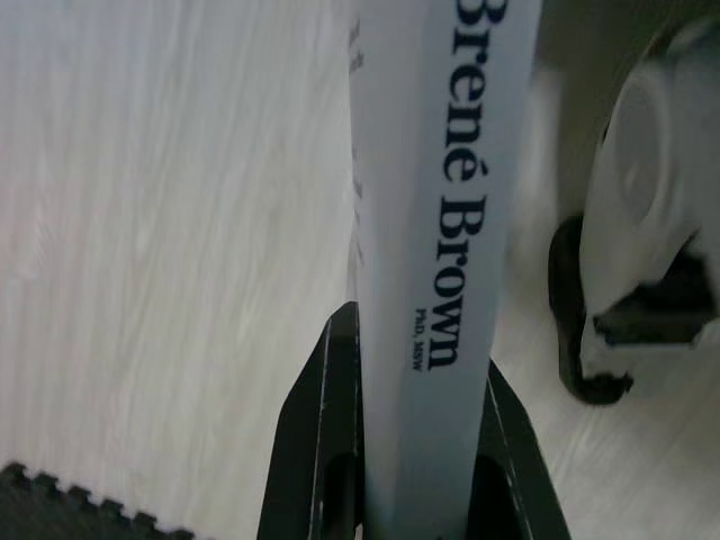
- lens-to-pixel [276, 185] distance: 501 mm
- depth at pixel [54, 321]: 586 mm
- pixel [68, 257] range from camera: 556 mm
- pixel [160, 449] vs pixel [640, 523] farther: Pixel [160, 449]
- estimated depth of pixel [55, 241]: 553 mm
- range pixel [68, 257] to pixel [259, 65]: 331 mm
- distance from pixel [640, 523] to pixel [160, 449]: 595 mm
